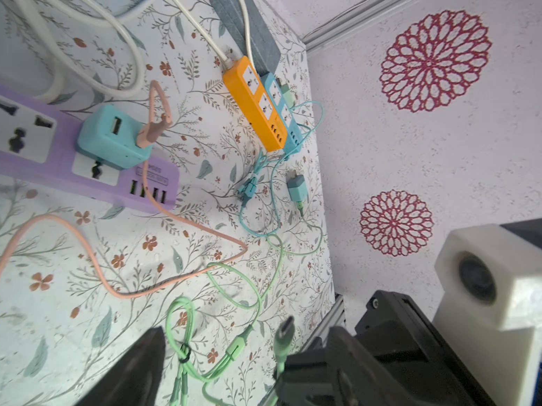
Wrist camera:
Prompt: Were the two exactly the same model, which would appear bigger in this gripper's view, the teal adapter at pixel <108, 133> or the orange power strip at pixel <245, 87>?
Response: the teal adapter

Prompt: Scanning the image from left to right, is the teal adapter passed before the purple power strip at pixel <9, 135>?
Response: no

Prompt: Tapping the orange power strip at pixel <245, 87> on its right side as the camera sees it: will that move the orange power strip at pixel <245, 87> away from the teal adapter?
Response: no

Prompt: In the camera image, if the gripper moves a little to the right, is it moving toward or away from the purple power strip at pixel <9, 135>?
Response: away from

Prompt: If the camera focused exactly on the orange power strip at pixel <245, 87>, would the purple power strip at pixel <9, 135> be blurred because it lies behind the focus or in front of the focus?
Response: in front of the focus

